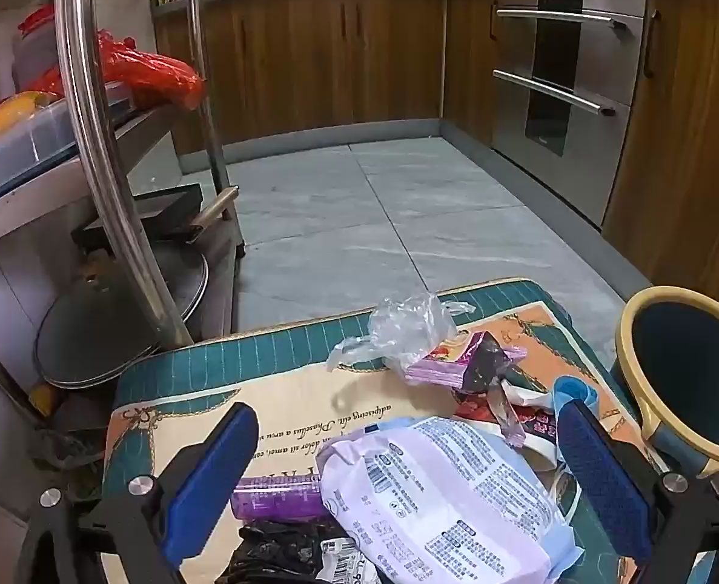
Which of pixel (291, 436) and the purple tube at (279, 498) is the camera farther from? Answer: Pixel (291, 436)
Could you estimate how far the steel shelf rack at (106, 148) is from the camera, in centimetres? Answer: 24.5cm
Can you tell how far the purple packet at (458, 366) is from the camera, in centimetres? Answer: 25.8cm
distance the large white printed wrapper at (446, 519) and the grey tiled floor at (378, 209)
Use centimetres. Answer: 97.9cm
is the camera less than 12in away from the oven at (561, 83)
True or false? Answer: False
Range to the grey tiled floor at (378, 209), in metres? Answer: 1.091m
